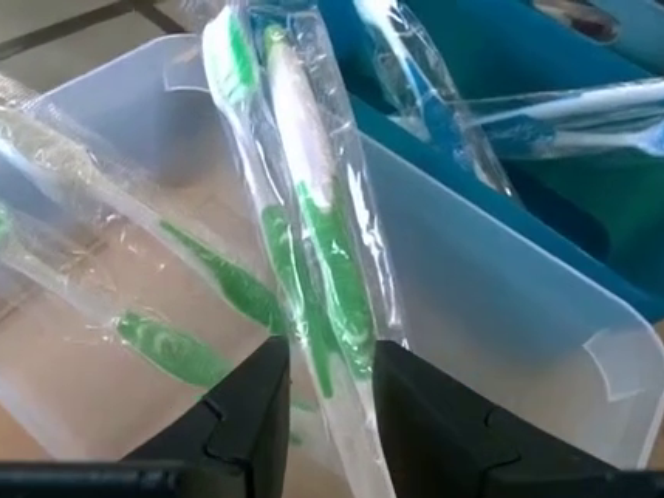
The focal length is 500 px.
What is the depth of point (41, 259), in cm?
12.9
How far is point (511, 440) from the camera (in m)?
0.06
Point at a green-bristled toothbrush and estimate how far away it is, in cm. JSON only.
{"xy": [308, 155], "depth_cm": 15.3}
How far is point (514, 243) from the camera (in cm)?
14.9
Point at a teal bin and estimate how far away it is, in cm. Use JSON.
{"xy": [629, 214], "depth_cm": 24.3}
